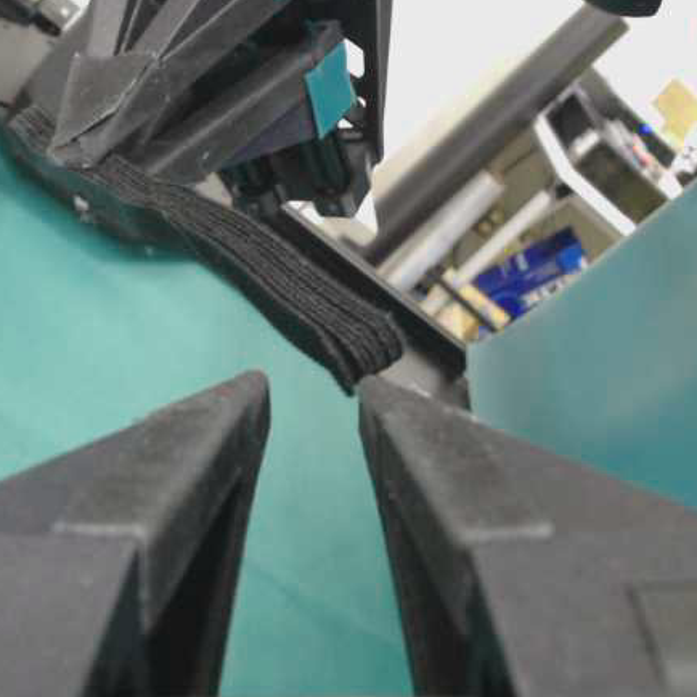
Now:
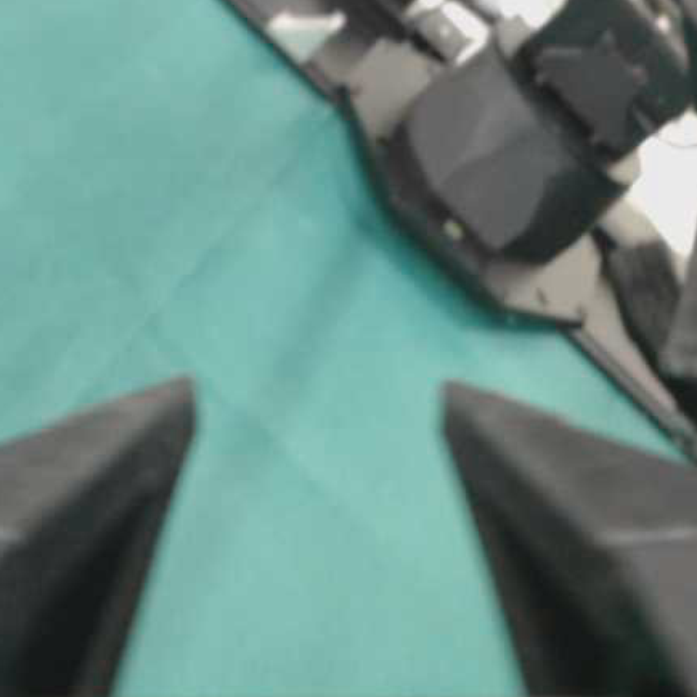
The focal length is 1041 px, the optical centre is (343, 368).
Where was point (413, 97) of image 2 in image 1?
[35, 66]
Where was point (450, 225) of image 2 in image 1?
hidden
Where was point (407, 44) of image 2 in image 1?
[31, 26]
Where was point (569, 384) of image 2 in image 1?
[211, 301]
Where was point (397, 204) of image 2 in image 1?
[22, 157]
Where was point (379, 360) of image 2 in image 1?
[16, 287]
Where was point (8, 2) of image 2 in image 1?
out of view
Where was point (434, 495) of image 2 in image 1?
[77, 390]
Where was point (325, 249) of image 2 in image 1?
out of view
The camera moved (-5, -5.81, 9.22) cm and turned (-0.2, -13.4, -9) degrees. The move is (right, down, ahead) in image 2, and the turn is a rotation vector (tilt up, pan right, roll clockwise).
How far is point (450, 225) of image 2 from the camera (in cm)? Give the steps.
In image 1: hidden, so can't triangulate
Depth ≈ 57.0 cm
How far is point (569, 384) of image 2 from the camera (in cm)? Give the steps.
In image 1: (211, 301)
Lens distortion: small
With the camera's turn undone = (211, 301) rotated by (0.2, 13.4, 9) degrees = (467, 297)
Shift in x = 467 - 569 = -102 px
Pixels from centre = 467 - 343 = 124 px
Depth = (focal length · move right - pixels from centre · move ahead) / shift = (1041 · (-5) - 124 · 9.22) / (-102) = (-5205 - 1143.28) / (-102) = -6348.28 / (-102) = 62.2 cm
